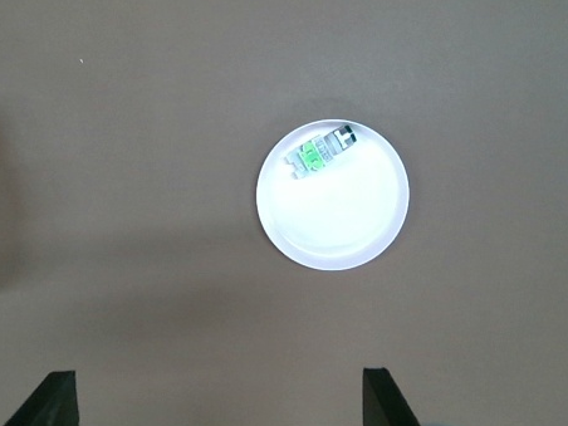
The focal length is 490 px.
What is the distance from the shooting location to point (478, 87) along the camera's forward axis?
59.9 centimetres

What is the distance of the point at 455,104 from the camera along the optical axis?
60.1cm

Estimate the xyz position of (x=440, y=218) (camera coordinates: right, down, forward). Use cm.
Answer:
(19.3, 0.6, 61.8)

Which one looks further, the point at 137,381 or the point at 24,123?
the point at 137,381

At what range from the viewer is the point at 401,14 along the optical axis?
0.59 metres

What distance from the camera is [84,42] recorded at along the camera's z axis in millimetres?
583

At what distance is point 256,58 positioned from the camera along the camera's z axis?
0.59 m

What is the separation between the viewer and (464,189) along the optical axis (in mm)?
614

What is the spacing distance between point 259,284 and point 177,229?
0.13 m

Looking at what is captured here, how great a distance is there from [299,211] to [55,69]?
1.162 ft

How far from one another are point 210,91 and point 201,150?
7.4 cm

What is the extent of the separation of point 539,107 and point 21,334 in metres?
0.72

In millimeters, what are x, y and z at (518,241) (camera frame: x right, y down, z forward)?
(291, 36, 624)

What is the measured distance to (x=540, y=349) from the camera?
0.64 meters

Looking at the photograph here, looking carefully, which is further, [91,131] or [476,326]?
[476,326]

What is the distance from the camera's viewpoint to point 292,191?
60.9 cm

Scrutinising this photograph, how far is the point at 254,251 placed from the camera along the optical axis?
62.0 centimetres

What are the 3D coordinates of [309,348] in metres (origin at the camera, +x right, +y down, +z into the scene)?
(0.032, 0.176, 0.637)

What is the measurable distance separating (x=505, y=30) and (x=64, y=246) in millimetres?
610
